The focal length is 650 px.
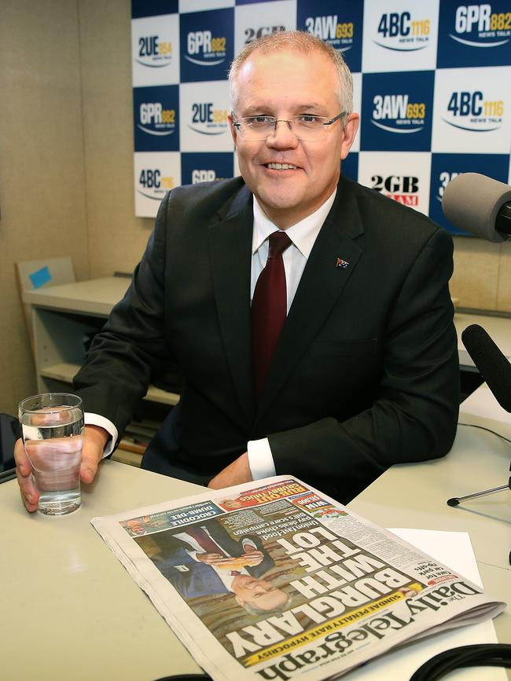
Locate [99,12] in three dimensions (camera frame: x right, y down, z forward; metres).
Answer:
(-0.71, -1.48, 2.94)

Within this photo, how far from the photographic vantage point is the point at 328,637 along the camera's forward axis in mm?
611

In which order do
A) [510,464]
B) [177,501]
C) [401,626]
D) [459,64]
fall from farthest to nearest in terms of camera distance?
[459,64] → [510,464] → [177,501] → [401,626]

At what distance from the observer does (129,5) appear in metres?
2.85

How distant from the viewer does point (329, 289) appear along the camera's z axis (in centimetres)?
130

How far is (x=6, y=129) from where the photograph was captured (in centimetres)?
275

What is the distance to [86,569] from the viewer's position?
0.75 m

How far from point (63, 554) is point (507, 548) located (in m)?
0.56

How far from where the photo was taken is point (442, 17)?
219 centimetres

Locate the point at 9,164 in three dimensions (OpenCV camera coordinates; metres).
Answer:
(-1.05, -0.75, 2.79)

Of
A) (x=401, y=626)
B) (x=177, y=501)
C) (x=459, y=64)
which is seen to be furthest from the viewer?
(x=459, y=64)

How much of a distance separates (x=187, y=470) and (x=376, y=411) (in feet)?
1.65

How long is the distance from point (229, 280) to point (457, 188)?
1.66 feet

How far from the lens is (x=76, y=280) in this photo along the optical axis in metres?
3.19

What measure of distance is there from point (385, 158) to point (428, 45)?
1.29 feet

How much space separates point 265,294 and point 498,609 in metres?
0.80

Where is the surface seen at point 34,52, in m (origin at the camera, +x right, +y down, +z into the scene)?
(-0.96, -1.25, 2.83)

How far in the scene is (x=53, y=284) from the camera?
3021 mm

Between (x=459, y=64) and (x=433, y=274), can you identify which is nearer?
(x=433, y=274)

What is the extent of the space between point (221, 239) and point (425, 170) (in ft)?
3.96

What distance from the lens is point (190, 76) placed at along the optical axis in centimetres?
275

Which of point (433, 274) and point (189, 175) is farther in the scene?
point (189, 175)
